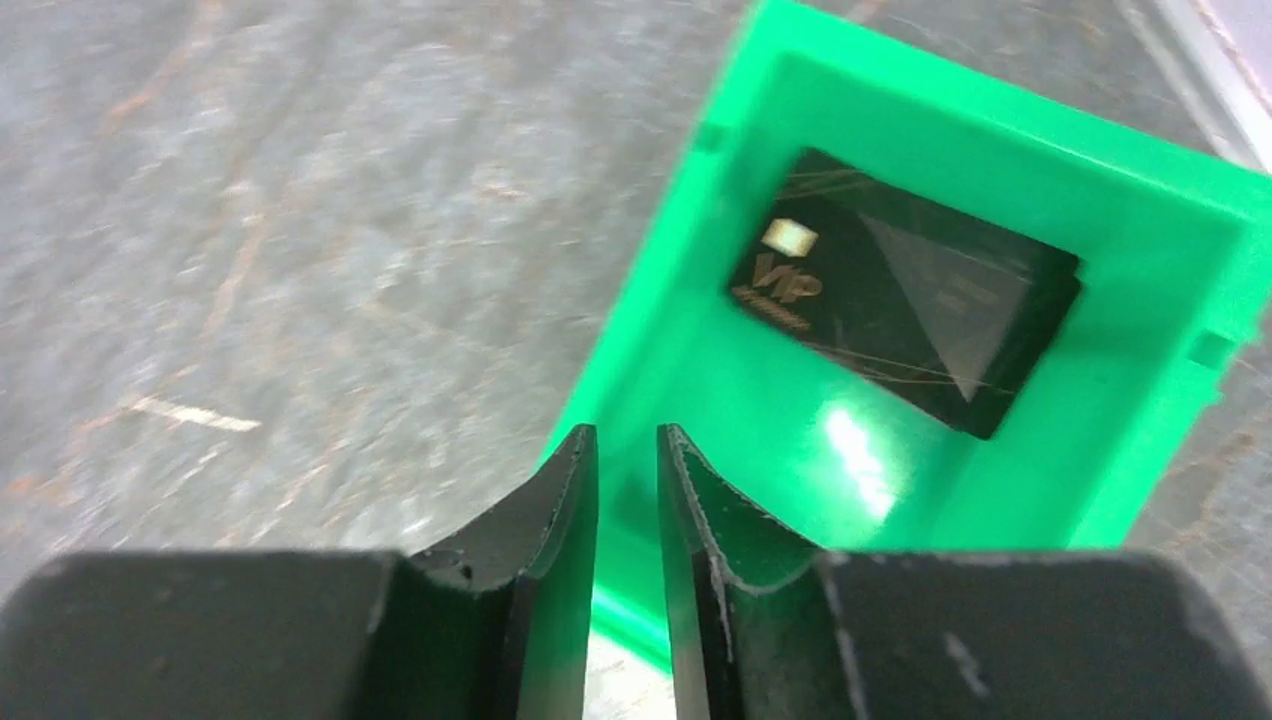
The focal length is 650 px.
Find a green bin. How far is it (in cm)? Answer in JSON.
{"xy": [863, 473], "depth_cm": 21.6}
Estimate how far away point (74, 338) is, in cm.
29.2
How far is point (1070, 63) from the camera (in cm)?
20.1
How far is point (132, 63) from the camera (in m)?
0.28
